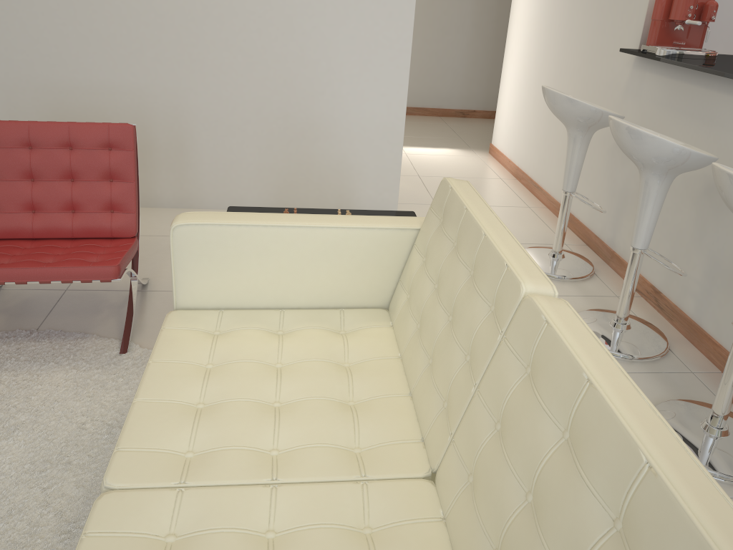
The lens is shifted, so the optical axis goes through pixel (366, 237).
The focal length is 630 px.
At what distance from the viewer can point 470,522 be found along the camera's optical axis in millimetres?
1208

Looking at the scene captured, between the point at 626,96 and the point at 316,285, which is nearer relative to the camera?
the point at 316,285

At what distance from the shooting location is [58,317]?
110 inches

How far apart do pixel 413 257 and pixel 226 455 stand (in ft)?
2.82

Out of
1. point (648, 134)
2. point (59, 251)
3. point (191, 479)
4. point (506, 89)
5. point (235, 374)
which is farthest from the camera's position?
point (506, 89)

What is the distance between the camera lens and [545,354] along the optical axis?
1.13 metres

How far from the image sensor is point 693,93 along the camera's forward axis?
3003 millimetres

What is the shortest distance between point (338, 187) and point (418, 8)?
3744mm

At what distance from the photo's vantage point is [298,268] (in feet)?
6.76

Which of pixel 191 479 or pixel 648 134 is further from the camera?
pixel 648 134

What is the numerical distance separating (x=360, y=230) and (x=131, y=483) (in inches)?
39.2

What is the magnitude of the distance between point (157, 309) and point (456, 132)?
462 cm

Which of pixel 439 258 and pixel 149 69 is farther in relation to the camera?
pixel 149 69

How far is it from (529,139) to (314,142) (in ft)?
6.34

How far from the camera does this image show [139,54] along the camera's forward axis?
3773 millimetres

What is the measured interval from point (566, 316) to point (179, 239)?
1.26 meters

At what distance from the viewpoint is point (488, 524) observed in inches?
45.2

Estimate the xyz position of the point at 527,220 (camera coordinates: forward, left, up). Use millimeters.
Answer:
(4376, -1110, 115)

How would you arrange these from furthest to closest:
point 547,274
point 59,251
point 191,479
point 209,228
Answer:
point 547,274 > point 59,251 > point 209,228 > point 191,479

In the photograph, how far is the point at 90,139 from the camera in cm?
276

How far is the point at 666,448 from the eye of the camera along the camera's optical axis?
33.3 inches

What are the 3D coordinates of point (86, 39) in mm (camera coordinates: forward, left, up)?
(3709, 1640, 1162)

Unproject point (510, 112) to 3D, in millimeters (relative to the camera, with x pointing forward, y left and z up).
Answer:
(5536, -1260, 1089)
